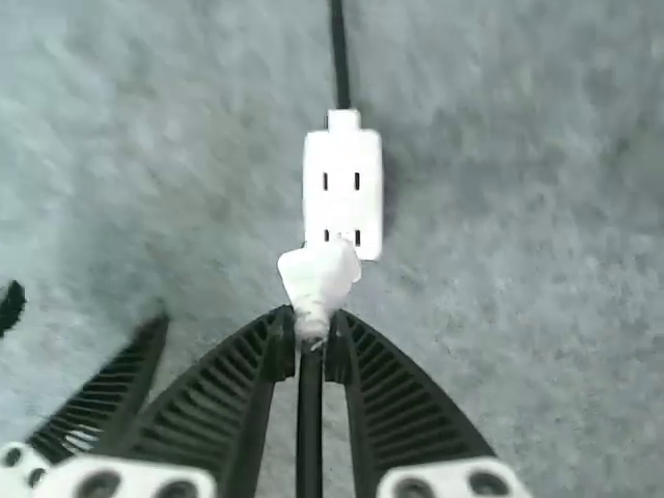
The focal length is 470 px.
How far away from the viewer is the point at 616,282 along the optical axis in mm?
188

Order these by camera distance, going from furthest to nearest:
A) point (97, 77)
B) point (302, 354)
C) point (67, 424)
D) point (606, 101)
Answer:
1. point (97, 77)
2. point (606, 101)
3. point (67, 424)
4. point (302, 354)

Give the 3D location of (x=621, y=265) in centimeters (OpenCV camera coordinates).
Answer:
(11.1, 0.6, 18.6)

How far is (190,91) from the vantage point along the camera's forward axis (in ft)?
0.629

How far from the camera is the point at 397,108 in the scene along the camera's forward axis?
0.183 meters

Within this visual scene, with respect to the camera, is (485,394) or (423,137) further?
(485,394)

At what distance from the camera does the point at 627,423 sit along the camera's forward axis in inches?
7.99

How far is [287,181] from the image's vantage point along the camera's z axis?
196 mm

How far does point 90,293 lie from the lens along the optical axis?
220 millimetres

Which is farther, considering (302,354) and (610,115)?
(610,115)

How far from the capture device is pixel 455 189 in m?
0.187

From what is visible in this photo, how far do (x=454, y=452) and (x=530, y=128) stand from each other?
0.136 meters

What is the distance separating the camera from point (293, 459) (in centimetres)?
23.0

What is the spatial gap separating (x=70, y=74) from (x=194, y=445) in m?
0.180

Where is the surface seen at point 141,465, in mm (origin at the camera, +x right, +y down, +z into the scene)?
(-32, 34, 75)

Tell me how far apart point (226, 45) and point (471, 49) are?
9.5 centimetres

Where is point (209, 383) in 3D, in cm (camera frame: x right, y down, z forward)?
(-2.8, 2.8, 9.8)

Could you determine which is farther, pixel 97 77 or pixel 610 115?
pixel 97 77

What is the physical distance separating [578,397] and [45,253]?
248 mm

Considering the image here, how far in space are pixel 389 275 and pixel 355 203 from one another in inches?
1.61

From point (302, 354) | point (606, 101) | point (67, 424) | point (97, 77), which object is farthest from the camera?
point (97, 77)

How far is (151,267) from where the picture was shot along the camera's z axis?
21.3 cm

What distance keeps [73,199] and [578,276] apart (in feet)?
0.718
